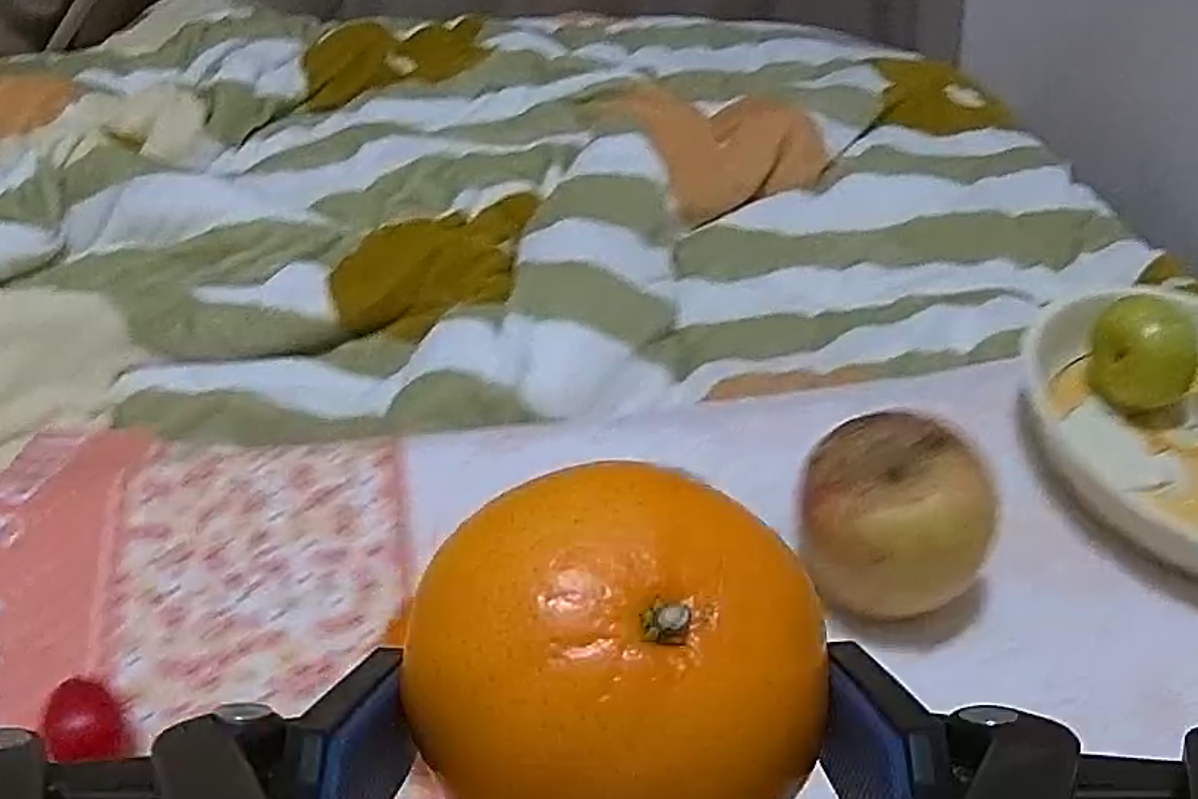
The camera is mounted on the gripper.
Query: Which way does the brownish fruit seen at 894,488 slide in the picture if it's pulled toward the small red fruit seen at 87,727, left or right?
Result: left
Query: If the brownish fruit seen at 894,488 slid steadily rightward across the picture while the small red fruit seen at 87,727 stayed put, would their side-to-side gap shrink at first?
Result: no
Query: If the screen darkens row by row starting at the top, which of the small red fruit seen at 87,727 or the brownish fruit seen at 894,488 goes dark first?
Result: the brownish fruit
Query: Trimming the image upward from its lower edge, which of the brownish fruit seen at 894,488 or the small red fruit seen at 87,727 is the first to be trimmed off?
Result: the small red fruit
